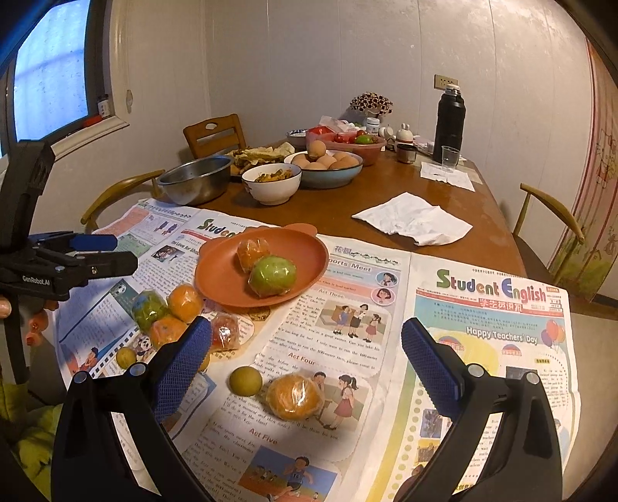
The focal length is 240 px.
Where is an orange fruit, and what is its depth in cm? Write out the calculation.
Position in the image: (253, 253)
Endpoints: (239, 262), (265, 239)
Span in pixels = √((265 - 239)² + (262 - 239)²) = 35 px
Physical span ≈ 4.0 cm
Distance = focal length · physical span / span in pixels = 240 · 4.0 / 35 = 27.4 cm
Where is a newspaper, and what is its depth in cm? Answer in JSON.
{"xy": [491, 309], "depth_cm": 21.6}
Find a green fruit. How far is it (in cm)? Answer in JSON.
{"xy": [272, 276], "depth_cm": 23.6}
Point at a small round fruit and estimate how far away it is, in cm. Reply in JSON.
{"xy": [245, 381], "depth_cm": 16.1}
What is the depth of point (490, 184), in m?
0.93
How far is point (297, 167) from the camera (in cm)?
44.9
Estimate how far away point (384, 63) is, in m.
0.80
